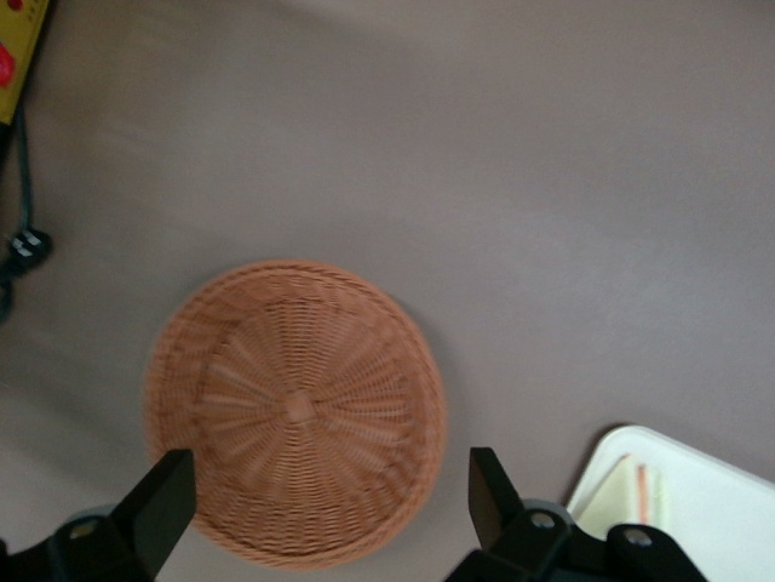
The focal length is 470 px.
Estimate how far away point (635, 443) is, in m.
0.454
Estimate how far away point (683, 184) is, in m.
0.443
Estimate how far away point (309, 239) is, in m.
0.485
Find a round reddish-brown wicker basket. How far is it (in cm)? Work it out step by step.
Location: (297, 381)
Opposite edges: (215, 280), (380, 544)
Size in the image = √((380 − 215)² + (544 − 280)²) = 311 px
Actual size ≈ 29.2 cm
Distance from the camera = focal length × actual size / size in the image = 470 × 29.2 / 311 = 44.1 cm
